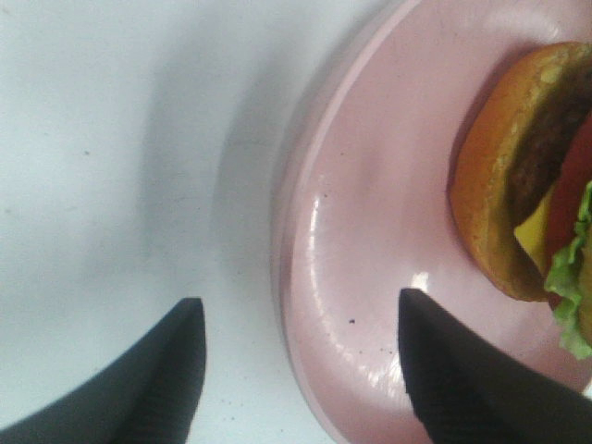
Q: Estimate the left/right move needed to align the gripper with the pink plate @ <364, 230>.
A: Right by 2.8cm
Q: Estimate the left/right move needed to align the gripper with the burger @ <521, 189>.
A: Right by 8.1cm
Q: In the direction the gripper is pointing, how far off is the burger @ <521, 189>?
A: 5.5cm
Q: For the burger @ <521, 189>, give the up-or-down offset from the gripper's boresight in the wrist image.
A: Up by 1.8cm
